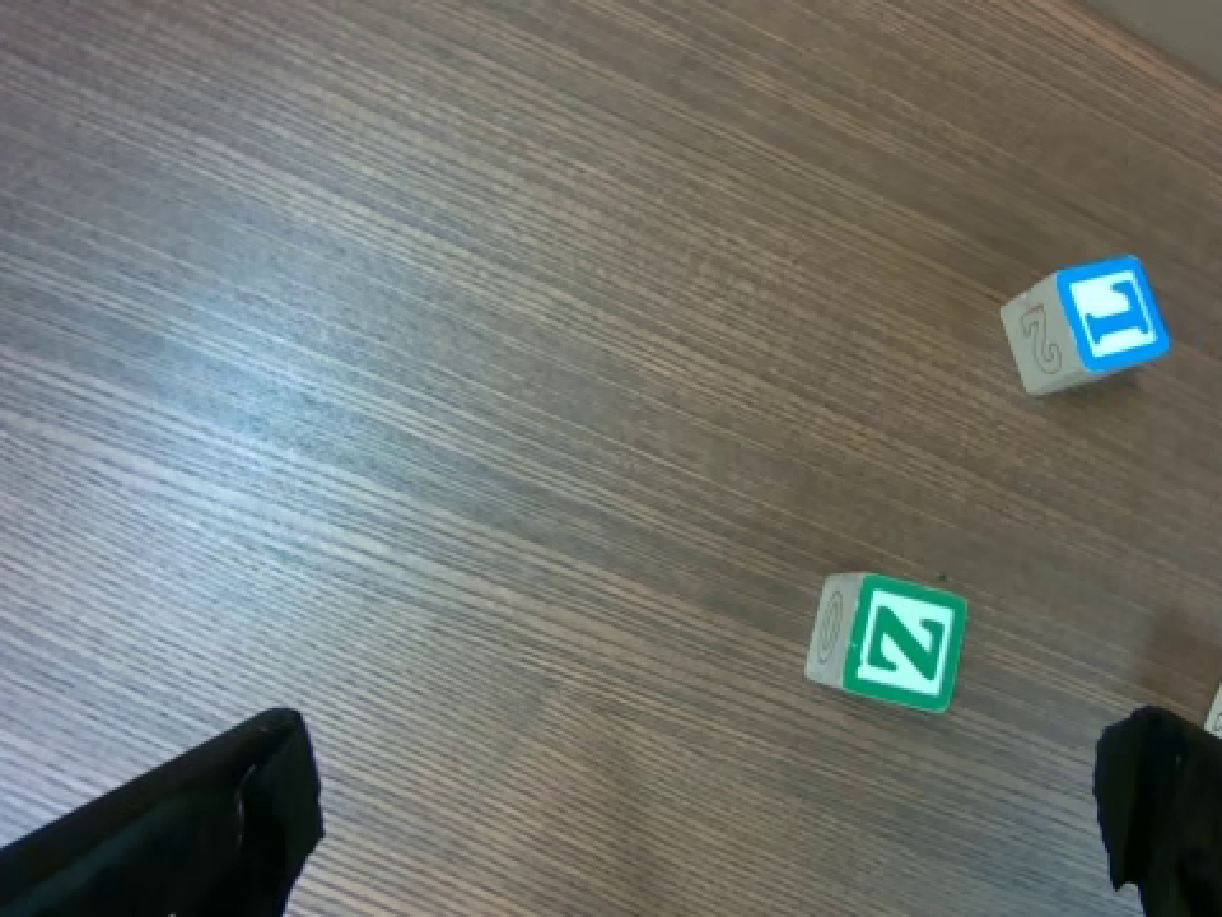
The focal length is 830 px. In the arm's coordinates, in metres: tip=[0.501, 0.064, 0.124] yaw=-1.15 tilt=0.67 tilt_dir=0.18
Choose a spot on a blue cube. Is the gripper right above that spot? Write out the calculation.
Blue cube: at (1090, 324)
Where the gripper would land: (629, 677)
Gap right in the image ≈ 0.126 m
Gap up in the image ≈ 0.099 m
Image right, in the arm's axes = (cos(yaw), sin(yaw)) = (cos(-1.15), sin(-1.15)) = (0.408, -0.913)
Image up, in the arm's axes = (-sin(yaw), cos(yaw)) = (0.913, 0.408)
Move = gap right * image right + gap up * image up = 0.126 * (0.408, -0.913) + 0.099 * (0.913, 0.408) = (0.142, -0.075) m
Goal = tip + move = (0.501, 0.064) + (0.142, -0.075) = (0.643, -0.011) m
Distance to move = sqrt(0.142^2 + (-0.075)^2) = 0.161 m
Lined up (within 0.02 m)? 0.161 >= 0.02, so no
